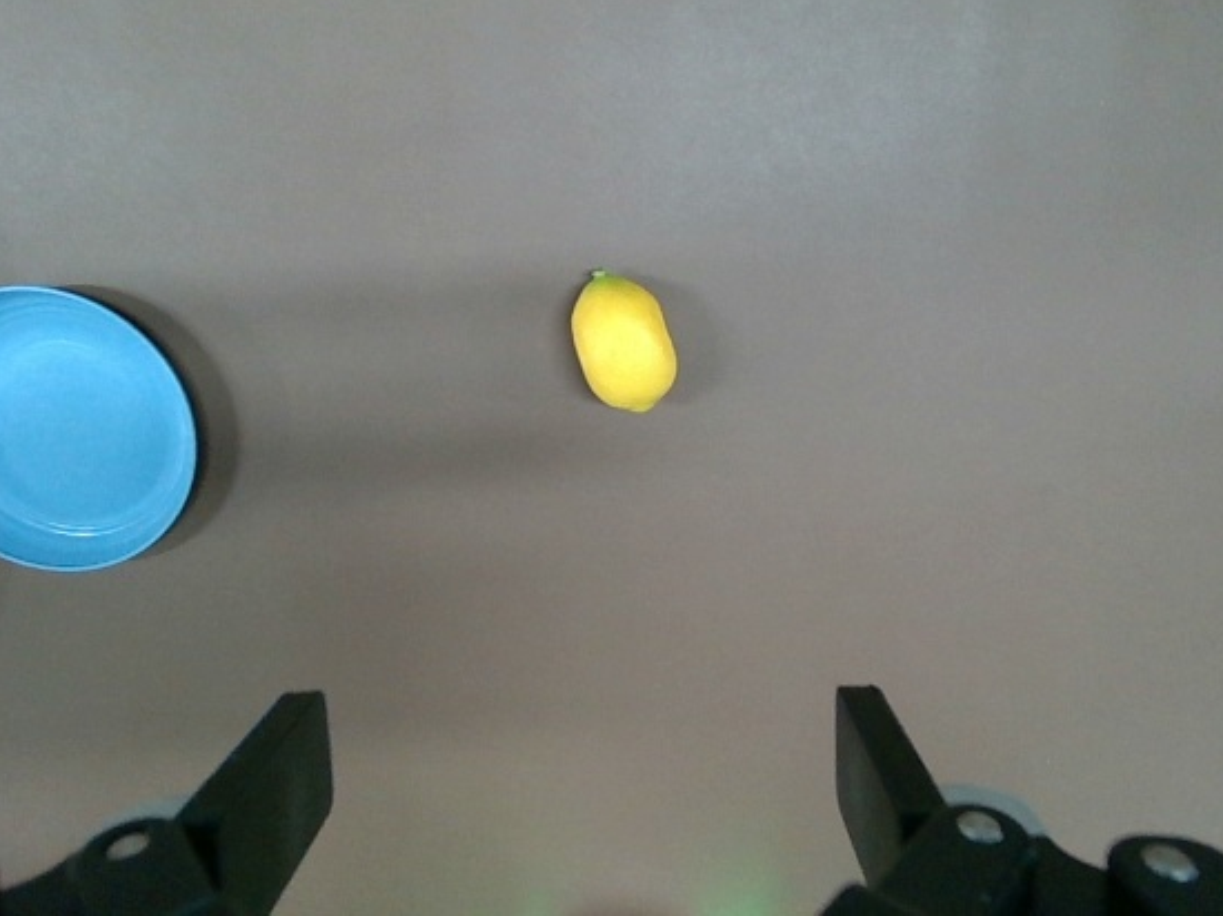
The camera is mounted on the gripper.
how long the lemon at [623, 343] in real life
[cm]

9.5 centimetres

